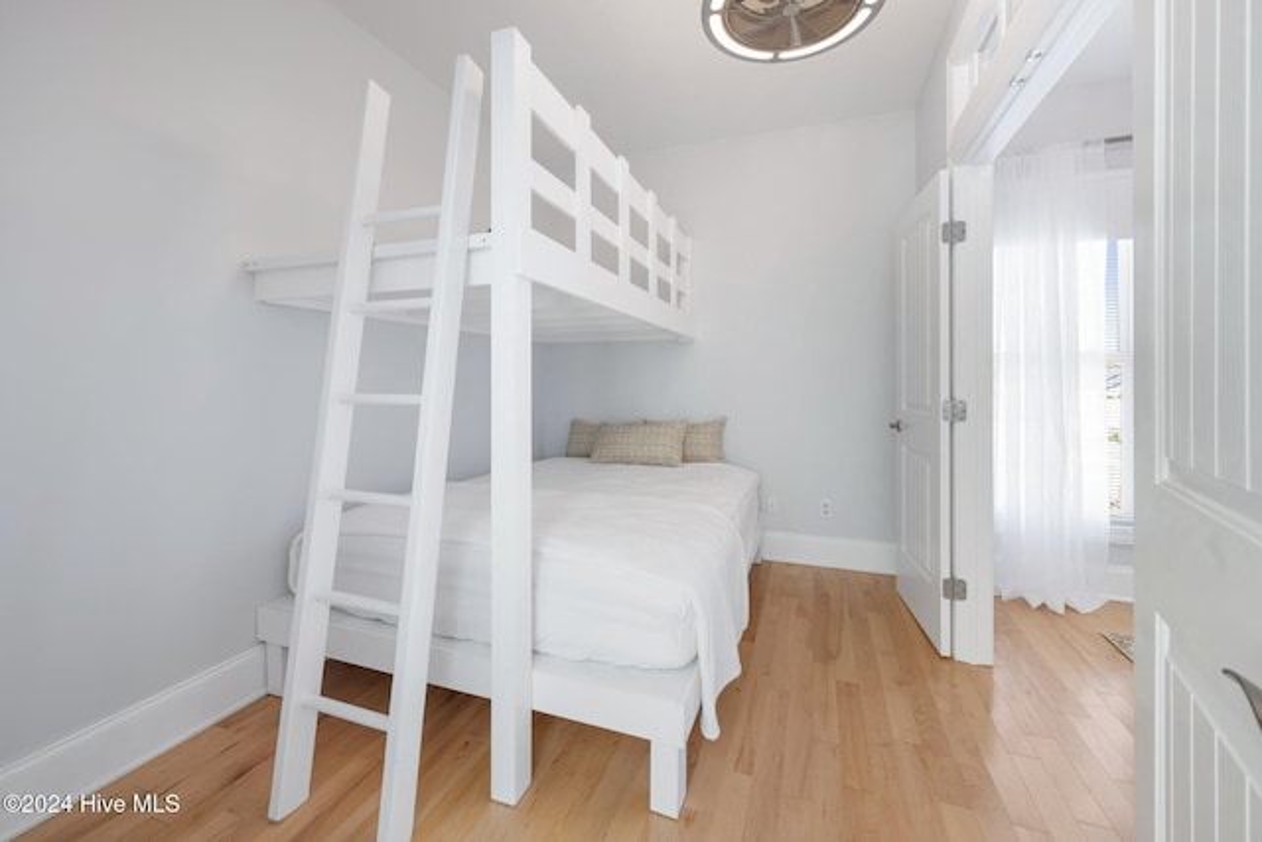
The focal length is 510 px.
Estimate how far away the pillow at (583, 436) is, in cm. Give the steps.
Opposite edges: (585, 419), (579, 458)
Real size ≈ 27.2 cm
Apparent size = √((585 - 579)² + (458 - 419)²) = 39 px
Depth = focal length × real size / apparent size = 510 × 27.2 / 39 = 355.7 cm
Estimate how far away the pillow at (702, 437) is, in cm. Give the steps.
Opposite edges: (705, 420), (705, 462)
Real size ≈ 26.6 cm
Apparent size = 462 - 420 = 42 px
Depth = focal length × real size / apparent size = 510 × 26.6 / 42 = 323.0 cm
